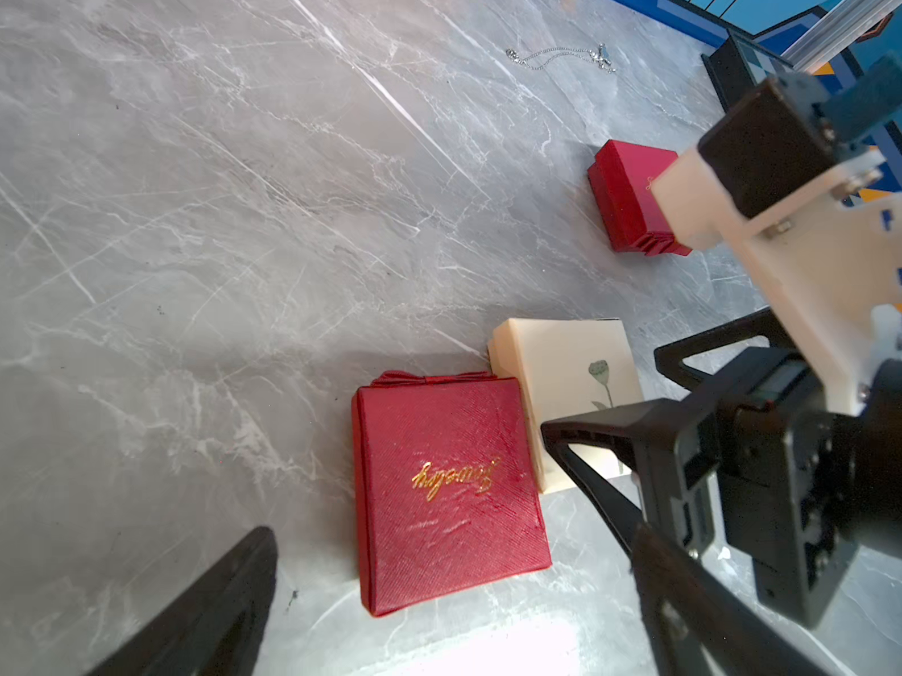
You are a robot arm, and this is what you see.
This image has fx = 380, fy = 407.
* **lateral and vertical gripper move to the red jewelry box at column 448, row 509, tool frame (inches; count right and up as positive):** (-0.2, -2.2)
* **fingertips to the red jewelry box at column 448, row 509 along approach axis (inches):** 2.2
